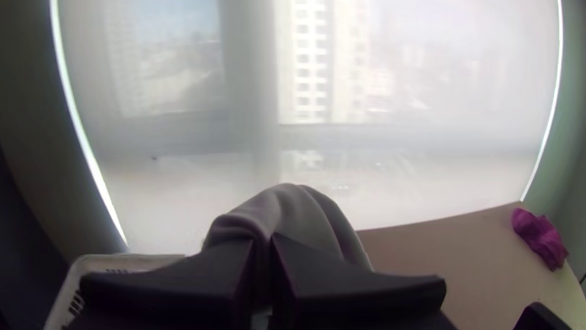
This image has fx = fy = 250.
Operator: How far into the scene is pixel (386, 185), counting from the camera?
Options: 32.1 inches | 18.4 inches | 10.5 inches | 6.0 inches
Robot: 32.1 inches
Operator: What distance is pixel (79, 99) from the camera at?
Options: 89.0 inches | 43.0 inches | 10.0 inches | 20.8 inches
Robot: 20.8 inches
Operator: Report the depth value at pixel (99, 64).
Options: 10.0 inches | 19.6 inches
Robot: 19.6 inches
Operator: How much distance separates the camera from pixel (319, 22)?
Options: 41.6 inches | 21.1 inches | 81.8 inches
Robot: 21.1 inches
